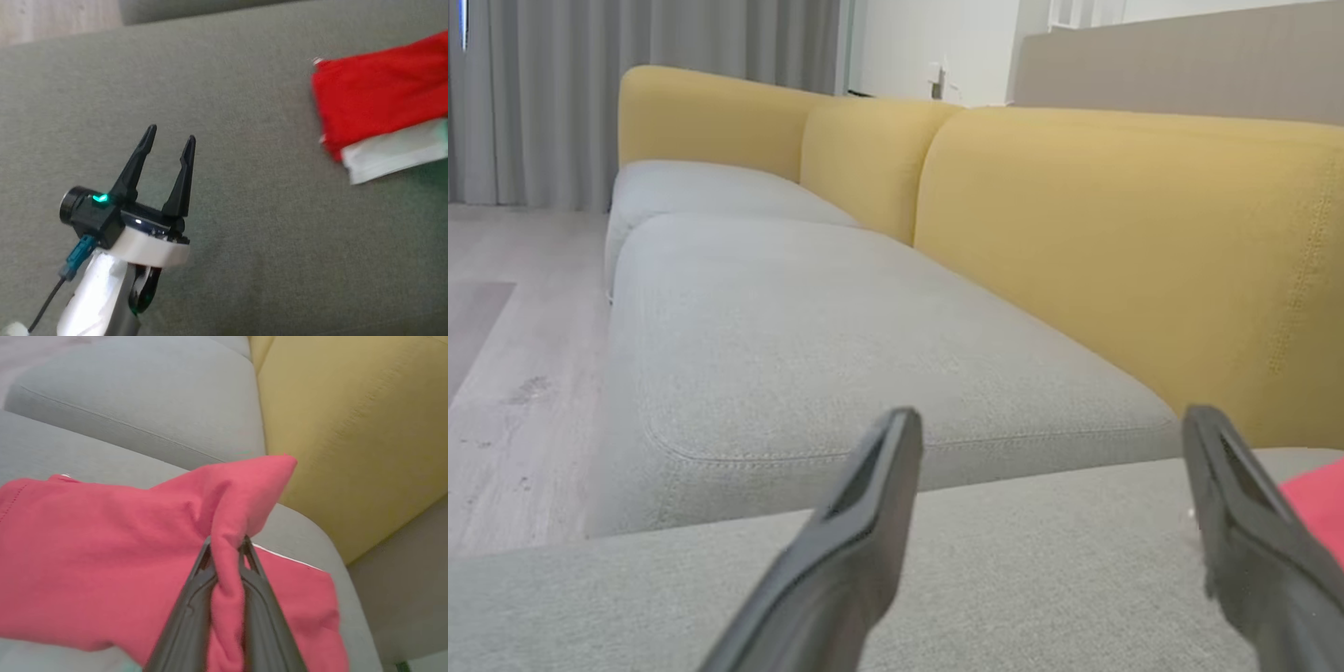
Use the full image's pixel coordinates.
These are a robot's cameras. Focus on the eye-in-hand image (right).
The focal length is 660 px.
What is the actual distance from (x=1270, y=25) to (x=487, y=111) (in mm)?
3157

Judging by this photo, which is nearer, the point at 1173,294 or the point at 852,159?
the point at 1173,294

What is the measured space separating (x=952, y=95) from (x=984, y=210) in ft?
3.423

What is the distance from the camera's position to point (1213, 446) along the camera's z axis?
8.7cm

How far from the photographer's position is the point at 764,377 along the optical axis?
62.0 cm

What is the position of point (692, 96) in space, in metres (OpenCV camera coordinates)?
(-0.701, -0.848, 2.598)

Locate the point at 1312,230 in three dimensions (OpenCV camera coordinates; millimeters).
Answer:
(428, -113, 622)

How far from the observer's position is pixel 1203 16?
3.753 feet

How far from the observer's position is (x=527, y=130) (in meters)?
3.242

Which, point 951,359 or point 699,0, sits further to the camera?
point 699,0

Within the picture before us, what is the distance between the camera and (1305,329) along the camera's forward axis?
25.08 inches

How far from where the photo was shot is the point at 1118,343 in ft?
2.862

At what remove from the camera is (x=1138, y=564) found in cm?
32.9

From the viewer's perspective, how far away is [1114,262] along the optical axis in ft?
2.927

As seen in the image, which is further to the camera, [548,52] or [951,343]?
[548,52]

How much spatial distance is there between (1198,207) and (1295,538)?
77.5 centimetres

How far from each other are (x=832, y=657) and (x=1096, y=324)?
0.905m

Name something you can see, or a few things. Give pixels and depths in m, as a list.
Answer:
- grey-and-yellow sofa (1183, 251): 0.768 m
